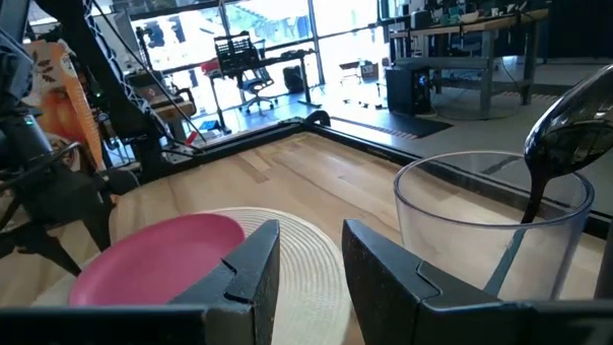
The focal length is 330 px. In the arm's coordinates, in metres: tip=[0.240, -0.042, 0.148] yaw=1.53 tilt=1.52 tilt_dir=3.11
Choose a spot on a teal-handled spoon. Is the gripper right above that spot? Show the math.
Teal-handled spoon: at (562, 133)
Where the gripper would land: below the image
Error right in the image ≈ 0.132 m
Error up in the image ≈ 0.071 m
Image right, in the arm's axes = (cos(yaw), sin(yaw)) = (cos(1.53), sin(1.53)) = (0.041, 0.999)
Image up, in the arm's axes = (-sin(yaw), cos(yaw)) = (-0.999, 0.041)
Move = error right · image right + error up · image up = 0.132 · (0.041, 0.999) + 0.071 · (-0.999, 0.041) = (-0.066, 0.135) m
Goal = tip + move = (0.240, -0.042) + (-0.066, 0.135) = (0.174, 0.093) m
Length of the move = √((-0.066)² + 0.135²) = 0.150 m
Lined up (within 0.02 m)? 0.150 ≥ 0.02, so no
